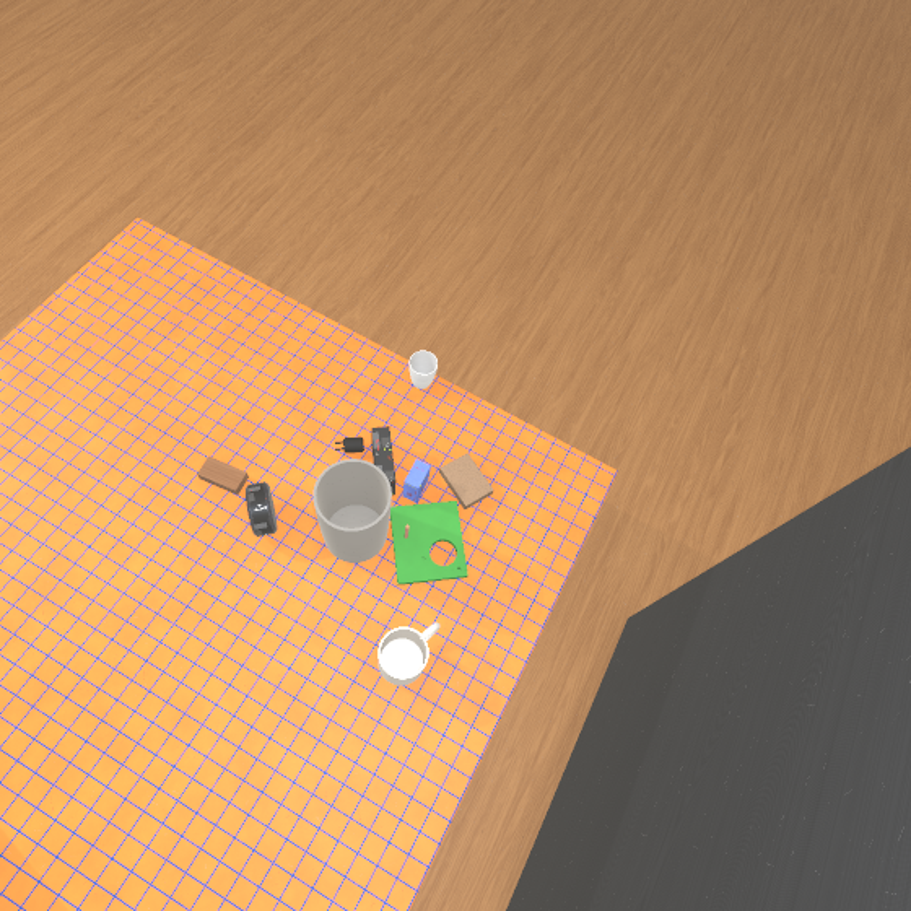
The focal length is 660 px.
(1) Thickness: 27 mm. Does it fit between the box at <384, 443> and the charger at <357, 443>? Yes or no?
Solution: No
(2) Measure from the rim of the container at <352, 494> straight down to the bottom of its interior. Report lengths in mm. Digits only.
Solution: 168
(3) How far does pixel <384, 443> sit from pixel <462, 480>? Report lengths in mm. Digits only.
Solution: 151
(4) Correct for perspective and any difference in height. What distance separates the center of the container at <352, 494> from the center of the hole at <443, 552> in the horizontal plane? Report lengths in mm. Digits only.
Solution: 151
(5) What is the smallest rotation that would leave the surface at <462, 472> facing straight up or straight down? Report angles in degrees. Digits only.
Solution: 0
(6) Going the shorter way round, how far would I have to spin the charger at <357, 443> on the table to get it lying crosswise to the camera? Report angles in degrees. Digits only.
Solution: 7
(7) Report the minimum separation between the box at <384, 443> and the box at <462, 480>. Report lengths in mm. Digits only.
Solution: 83
